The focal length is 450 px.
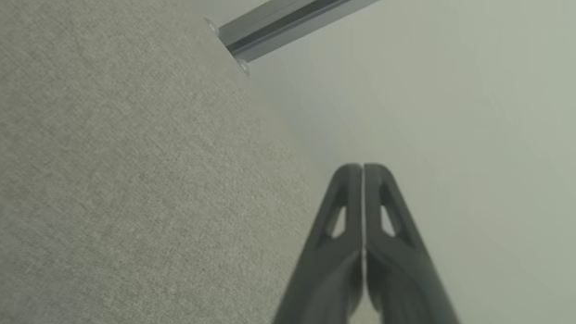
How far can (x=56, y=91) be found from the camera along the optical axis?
0.718 ft

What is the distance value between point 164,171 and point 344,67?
0.504 m

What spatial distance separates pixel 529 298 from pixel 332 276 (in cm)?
111.0

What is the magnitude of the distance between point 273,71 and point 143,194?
0.518m

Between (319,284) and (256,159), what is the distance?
287 mm

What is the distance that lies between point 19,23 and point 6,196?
83mm

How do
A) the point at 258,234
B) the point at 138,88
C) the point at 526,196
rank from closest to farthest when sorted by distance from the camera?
the point at 138,88 → the point at 258,234 → the point at 526,196

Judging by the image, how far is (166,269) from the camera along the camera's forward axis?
0.235m

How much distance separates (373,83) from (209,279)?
535 mm

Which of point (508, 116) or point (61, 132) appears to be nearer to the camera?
point (61, 132)

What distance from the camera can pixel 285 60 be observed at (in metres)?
0.717

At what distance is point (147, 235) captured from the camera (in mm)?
232

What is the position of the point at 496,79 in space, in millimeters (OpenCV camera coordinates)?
(338, -135, 691)

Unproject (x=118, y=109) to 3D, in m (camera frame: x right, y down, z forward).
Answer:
(-0.085, -0.027, 0.248)

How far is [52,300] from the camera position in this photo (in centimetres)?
18.4

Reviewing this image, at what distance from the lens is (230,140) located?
335 millimetres

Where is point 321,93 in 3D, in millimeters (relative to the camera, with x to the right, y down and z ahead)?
(56, -112, 747)

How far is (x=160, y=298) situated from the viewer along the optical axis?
0.226 m

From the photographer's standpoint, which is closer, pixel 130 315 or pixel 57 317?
pixel 57 317

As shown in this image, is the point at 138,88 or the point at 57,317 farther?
the point at 138,88

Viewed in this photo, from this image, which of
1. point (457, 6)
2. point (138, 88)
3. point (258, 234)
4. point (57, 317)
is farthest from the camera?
point (457, 6)

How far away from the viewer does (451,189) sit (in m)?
0.836

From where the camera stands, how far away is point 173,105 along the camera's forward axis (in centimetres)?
29.2
